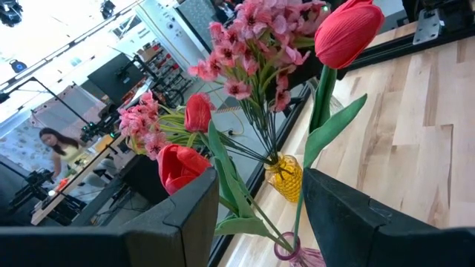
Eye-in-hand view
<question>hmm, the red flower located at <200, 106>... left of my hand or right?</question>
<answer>left</answer>
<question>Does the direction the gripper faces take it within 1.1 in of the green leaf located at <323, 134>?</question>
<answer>nope</answer>
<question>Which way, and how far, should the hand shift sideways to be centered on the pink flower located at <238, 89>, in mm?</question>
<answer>left 12 mm</answer>
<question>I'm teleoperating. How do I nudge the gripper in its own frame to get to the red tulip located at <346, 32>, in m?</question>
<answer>right 0.053 m; up 0.065 m; forward 0.057 m</answer>
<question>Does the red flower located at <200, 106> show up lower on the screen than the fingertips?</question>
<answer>nope</answer>
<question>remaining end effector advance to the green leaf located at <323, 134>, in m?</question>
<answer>0.080 m</answer>
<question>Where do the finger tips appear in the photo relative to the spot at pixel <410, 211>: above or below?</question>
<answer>above</answer>
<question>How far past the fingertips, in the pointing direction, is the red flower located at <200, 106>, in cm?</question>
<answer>17.0 cm</answer>
